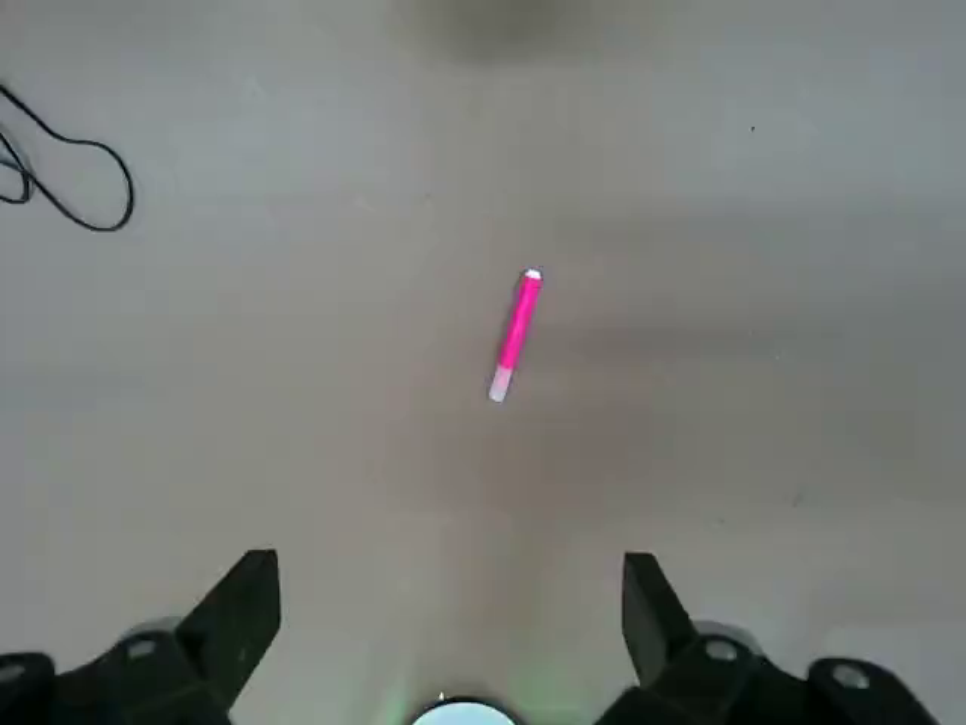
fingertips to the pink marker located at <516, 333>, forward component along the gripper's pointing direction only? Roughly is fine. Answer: The fingertips would draw level with the pink marker located at <516, 333> after a forward move of 41 cm.
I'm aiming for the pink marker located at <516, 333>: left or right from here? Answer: To line up with the pink marker located at <516, 333>, the gripper must shift right.
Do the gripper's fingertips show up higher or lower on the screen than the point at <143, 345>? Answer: In the image, the gripper's fingertips appear lower than the point at <143, 345>.
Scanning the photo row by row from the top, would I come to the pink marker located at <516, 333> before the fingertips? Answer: Yes.
